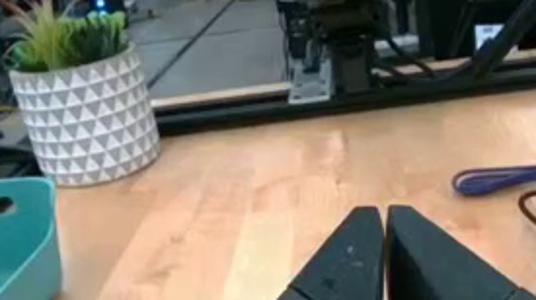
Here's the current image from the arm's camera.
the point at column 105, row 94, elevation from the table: 8.9 centimeters
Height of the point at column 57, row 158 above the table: 3.5 centimeters
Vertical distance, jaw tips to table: 18.6 centimeters
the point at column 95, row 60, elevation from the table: 12.1 centimeters
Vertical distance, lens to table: 24.4 centimeters
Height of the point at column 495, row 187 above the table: 0.0 centimeters
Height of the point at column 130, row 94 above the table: 8.0 centimeters
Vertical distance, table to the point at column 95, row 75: 11.1 centimeters
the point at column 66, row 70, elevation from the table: 12.3 centimeters
